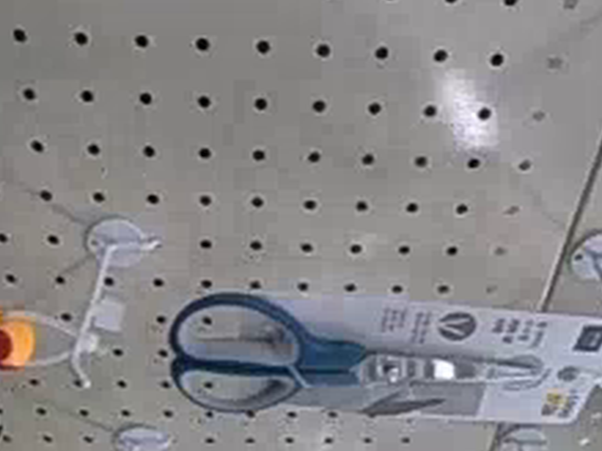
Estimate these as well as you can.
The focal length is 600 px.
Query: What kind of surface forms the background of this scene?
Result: The background is a grey pegboard panel with rows of small, dark holes.
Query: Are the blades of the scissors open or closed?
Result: Closed
Query: Is the surface at 501,427 less than 80 cm from the camera?
Result: Yes
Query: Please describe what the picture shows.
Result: The picture shows a pair of blue-handled scissors on a printed packaging card in front of a grey pegboard, with white hooks and part of an orange object at the left.
Query: In terms of depth, which comes first from the camera: the surface at 6,446 or the blue scissors located at 270,353? Tell me briefly.
Result: The blue scissors located at 270,353, it seems.
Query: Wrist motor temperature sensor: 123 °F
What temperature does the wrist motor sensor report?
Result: The wrist motor sensor reports a temperature of 123 °F.
Query: Does the camera see the surface at 259,100 at a greater distance than the surface at 144,449?
Result: No
